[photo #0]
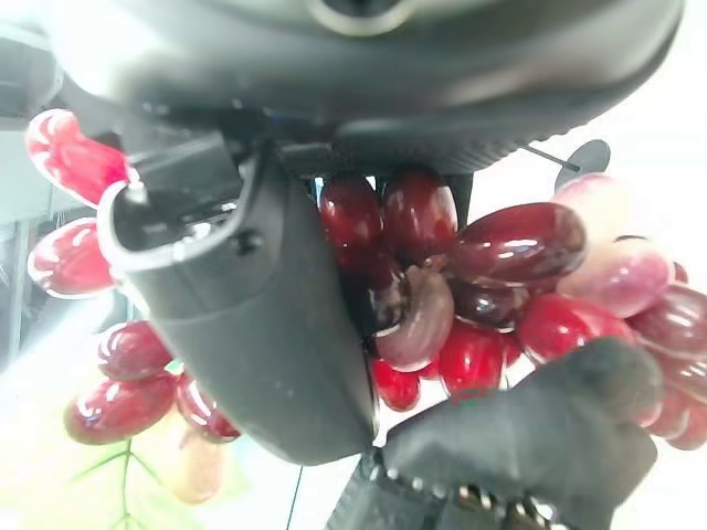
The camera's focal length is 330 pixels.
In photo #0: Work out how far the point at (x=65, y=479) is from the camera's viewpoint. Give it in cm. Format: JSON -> {"result_cm": 11.0}
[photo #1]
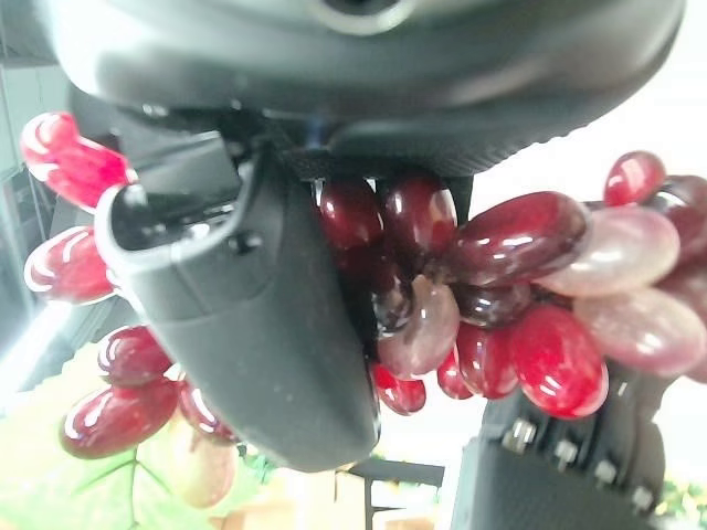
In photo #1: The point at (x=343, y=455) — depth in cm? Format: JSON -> {"result_cm": 8.4}
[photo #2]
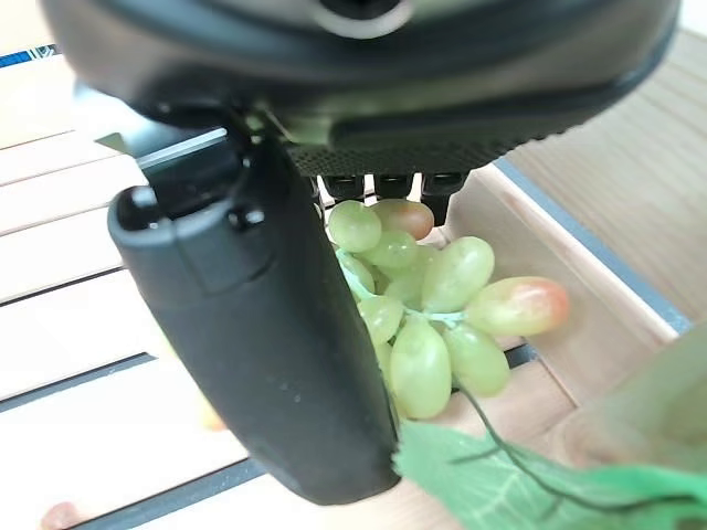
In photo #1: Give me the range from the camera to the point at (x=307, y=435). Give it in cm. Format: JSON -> {"result_cm": 7.6}
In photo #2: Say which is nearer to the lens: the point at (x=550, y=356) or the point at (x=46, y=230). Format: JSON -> {"result": "point at (x=550, y=356)"}
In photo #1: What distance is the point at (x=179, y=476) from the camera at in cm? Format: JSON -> {"result_cm": 11.1}
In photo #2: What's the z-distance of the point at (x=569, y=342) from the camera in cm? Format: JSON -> {"result_cm": 13.6}
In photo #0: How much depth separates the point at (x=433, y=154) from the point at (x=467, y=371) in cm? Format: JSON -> {"result_cm": 3.1}
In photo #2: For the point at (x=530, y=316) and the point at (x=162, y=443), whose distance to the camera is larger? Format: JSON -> {"result": "point at (x=162, y=443)"}
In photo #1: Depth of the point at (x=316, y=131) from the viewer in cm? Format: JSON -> {"result_cm": 5.3}
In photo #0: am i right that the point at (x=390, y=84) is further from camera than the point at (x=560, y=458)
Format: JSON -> {"result": false}
